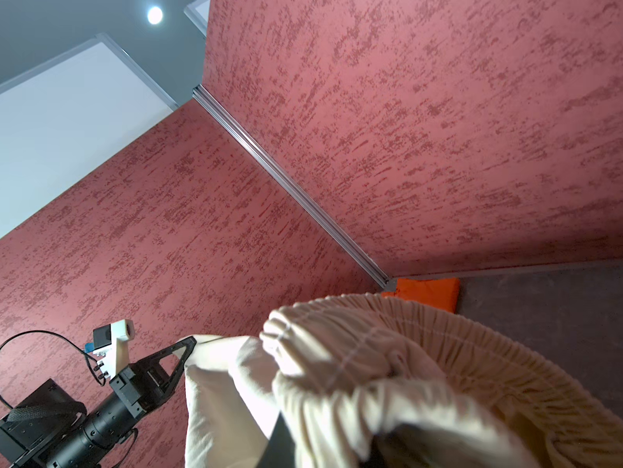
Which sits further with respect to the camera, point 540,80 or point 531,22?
point 540,80

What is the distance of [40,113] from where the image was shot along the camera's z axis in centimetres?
70.7

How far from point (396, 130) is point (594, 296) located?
1.584 ft

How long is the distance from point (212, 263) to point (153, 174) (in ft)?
0.980

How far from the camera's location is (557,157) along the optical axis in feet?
1.461

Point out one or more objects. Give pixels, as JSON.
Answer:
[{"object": "bunched waistband", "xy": [412, 323]}]

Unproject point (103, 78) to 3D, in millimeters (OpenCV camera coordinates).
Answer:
(-616, -431, 786)

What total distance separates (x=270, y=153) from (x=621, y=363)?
919 mm

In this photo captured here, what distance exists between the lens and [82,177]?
28.50 inches

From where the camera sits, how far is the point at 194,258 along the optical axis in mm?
799

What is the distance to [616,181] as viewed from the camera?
423 millimetres

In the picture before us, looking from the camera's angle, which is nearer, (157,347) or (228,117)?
(157,347)

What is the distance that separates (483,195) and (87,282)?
3.184 feet

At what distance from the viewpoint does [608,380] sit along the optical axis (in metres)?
0.405

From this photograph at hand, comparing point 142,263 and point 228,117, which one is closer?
point 142,263

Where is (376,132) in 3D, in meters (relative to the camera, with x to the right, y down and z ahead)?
(0.153, -0.223, 0.608)

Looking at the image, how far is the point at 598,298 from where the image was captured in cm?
48.0

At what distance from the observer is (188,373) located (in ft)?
1.368
